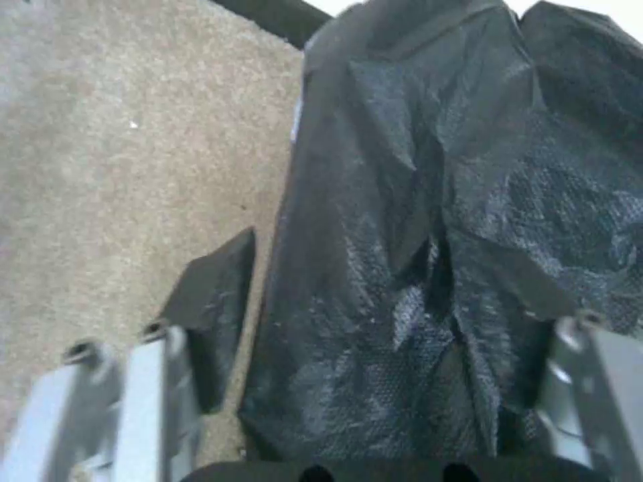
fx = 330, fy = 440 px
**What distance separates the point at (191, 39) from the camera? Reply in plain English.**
The depth of the point at (191, 39) is 43.3 centimetres.

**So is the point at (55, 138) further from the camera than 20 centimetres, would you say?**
Yep.

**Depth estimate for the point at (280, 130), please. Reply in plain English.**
The point at (280, 130) is at a depth of 43.4 centimetres.

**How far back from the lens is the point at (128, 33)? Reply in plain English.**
Seen from the camera, the point at (128, 33) lies at a depth of 41.4 centimetres.

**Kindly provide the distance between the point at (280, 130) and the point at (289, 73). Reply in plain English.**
The distance of the point at (280, 130) from the point at (289, 73) is about 7.0 centimetres.

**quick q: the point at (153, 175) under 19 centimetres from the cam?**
Nope.

